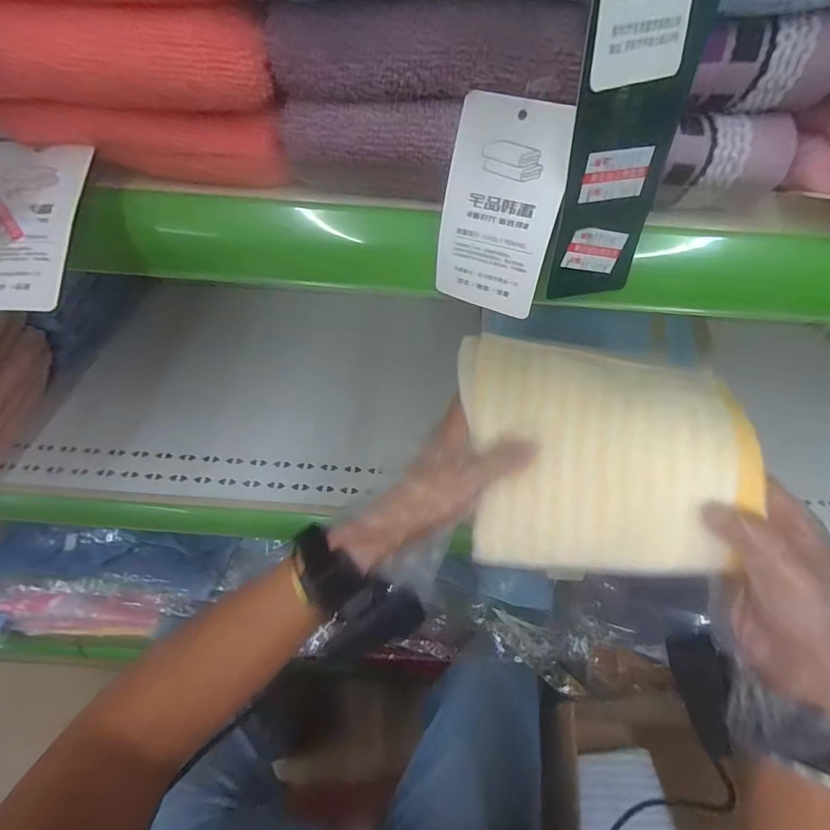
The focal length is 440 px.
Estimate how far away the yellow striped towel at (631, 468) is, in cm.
31.2
